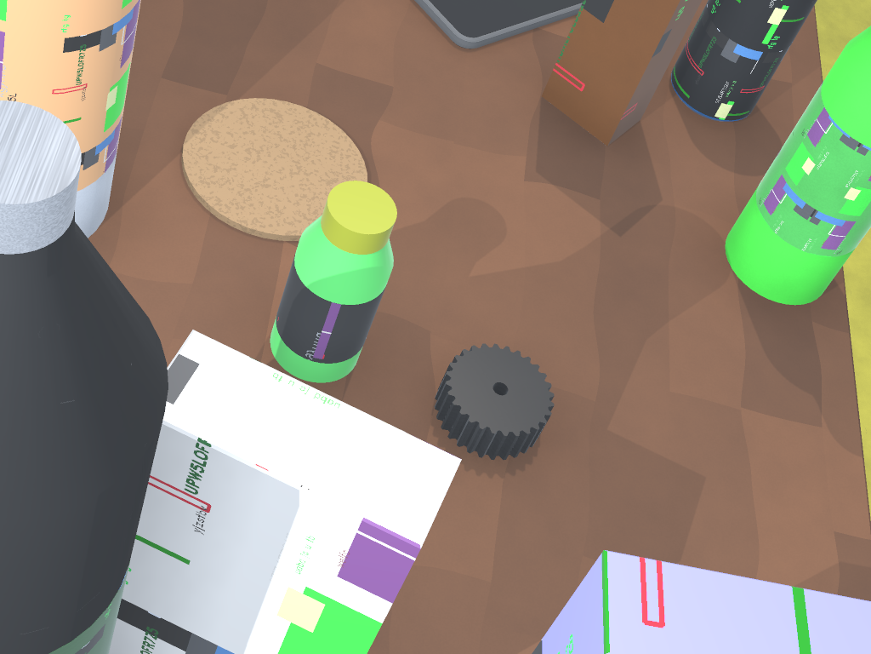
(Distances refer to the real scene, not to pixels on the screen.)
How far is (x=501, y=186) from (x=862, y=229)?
0.187 metres

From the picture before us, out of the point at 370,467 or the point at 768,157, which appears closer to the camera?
the point at 370,467

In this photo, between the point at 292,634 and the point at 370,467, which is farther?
the point at 292,634

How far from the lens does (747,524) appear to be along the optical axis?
2.351 ft

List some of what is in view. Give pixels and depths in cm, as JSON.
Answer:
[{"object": "gear", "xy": [493, 401], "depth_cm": 69.5}, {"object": "bottle", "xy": [335, 283], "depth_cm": 64.8}]

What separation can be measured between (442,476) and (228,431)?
0.067 meters

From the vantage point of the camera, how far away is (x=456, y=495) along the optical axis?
2.239 ft

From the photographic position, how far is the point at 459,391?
694mm

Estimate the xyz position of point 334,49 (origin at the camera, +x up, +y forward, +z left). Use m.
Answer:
(0.153, 0.845, 0.056)

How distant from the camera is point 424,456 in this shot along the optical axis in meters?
0.476

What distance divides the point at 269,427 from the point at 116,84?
0.786 feet

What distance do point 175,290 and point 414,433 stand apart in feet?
0.425

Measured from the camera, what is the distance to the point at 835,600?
1.591 ft

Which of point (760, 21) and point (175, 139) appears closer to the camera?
point (175, 139)

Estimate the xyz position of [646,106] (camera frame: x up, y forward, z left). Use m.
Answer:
(0.125, 0.866, -0.119)

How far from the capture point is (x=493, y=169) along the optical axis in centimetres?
82.0

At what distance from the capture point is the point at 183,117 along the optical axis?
0.781 m

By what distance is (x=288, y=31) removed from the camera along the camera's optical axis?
844 millimetres
